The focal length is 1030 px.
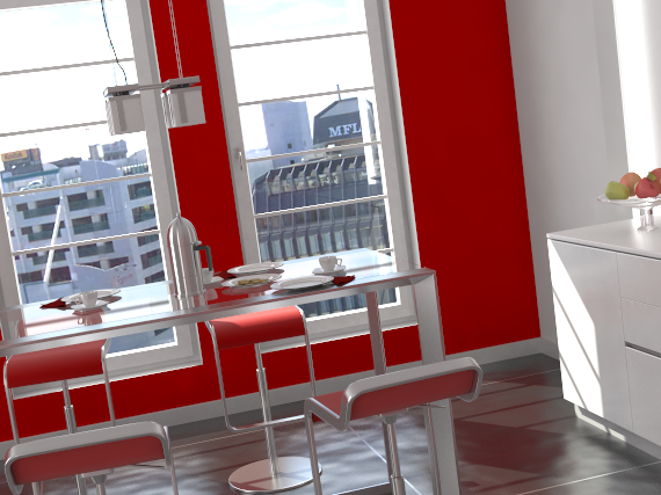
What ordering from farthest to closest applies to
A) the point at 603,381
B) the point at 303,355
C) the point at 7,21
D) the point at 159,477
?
the point at 303,355 > the point at 7,21 > the point at 159,477 > the point at 603,381

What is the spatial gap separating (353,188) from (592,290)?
5.94 feet

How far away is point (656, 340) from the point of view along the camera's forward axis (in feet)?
13.0

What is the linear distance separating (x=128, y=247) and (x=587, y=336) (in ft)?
8.11

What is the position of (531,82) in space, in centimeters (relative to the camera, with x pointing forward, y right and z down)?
(567, 111, -91)

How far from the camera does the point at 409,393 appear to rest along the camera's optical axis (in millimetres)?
2780

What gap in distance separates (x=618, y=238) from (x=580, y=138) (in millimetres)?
1067

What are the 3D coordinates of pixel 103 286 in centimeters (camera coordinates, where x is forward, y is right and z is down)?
(552, -122, 21)

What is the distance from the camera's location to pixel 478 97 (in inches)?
230

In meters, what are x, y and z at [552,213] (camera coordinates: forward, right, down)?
(5.68, 1.22, -0.19)

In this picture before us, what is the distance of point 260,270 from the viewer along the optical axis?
379 centimetres

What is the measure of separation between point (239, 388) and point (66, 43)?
2.06 meters

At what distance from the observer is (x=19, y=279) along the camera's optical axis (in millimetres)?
5402

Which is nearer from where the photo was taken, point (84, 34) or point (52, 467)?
point (52, 467)

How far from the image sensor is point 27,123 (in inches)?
210

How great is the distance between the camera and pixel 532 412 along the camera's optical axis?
499cm

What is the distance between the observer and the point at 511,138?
5.91 m

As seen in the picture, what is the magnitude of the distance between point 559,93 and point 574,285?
4.24ft

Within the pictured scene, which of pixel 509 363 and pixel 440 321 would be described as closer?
pixel 440 321

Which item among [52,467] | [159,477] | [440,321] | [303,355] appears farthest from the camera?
[303,355]

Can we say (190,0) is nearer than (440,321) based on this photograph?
No

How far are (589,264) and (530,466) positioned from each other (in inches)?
34.8

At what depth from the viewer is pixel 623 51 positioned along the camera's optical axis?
202 inches
